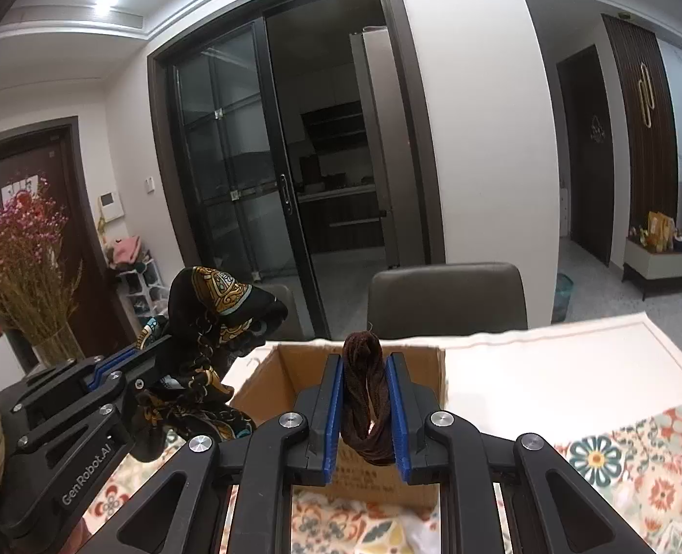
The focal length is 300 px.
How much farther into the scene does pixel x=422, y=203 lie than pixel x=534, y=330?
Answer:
about 0.84 m
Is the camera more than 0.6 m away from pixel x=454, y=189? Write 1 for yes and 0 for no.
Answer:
1
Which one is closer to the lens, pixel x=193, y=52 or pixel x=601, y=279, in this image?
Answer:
pixel x=193, y=52
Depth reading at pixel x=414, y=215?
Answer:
about 1.51 m
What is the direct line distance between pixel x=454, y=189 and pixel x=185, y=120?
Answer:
about 1.61 m
